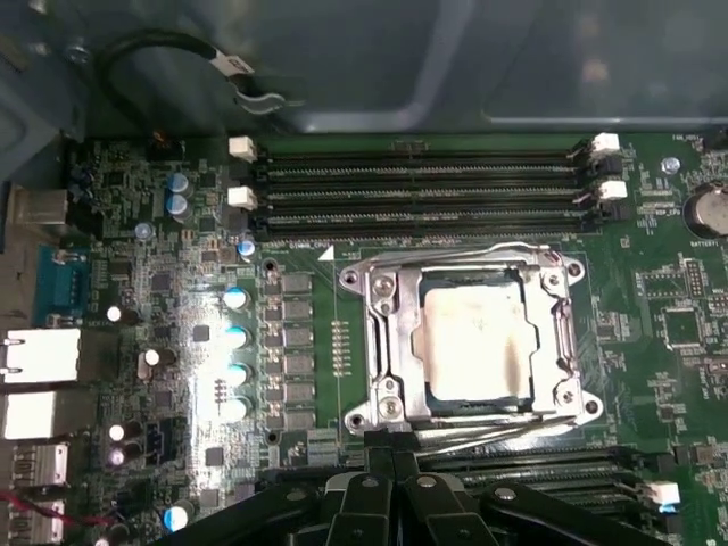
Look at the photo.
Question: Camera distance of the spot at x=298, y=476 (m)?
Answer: around 0.167 metres

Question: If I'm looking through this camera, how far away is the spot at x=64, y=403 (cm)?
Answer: around 14.7 centimetres

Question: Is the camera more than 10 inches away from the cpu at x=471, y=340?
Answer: no

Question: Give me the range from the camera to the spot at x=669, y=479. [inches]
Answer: around 7.0 inches

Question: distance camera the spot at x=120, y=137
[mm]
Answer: around 190 millimetres

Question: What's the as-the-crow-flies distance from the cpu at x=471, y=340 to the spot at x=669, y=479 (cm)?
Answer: around 9.8 centimetres

